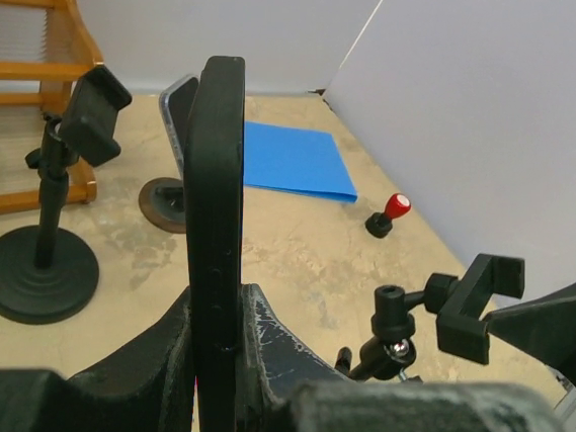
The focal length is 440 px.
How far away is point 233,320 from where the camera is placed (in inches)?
4.14

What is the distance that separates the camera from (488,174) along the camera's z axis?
2.615 feet

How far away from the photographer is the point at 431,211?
0.887 metres

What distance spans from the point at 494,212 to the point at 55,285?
2.339 ft

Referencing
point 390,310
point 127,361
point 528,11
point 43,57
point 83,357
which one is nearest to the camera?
point 127,361

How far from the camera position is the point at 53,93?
50.9cm

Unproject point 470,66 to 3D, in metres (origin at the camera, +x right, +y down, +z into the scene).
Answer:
(0.317, -0.263, 0.794)

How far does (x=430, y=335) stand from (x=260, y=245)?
0.918 ft

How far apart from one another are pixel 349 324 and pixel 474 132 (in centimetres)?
44.2

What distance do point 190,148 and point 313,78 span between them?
0.935 m

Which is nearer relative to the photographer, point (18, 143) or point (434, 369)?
point (18, 143)

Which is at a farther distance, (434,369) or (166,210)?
(434,369)

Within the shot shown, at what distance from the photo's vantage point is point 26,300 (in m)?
0.386

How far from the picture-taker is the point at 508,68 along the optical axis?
0.750m

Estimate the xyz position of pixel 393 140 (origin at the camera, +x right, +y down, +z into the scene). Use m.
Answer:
(0.216, -0.157, 0.928)

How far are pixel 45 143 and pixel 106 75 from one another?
2.70 inches

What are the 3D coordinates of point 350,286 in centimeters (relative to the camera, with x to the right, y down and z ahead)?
(8.7, 10.1, 62.9)

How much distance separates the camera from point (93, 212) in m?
0.500

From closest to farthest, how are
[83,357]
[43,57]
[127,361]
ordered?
1. [127,361]
2. [83,357]
3. [43,57]

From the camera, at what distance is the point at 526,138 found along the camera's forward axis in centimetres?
74.4

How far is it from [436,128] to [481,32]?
176 millimetres

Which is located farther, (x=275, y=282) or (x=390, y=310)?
(x=275, y=282)

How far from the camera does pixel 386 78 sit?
0.918m
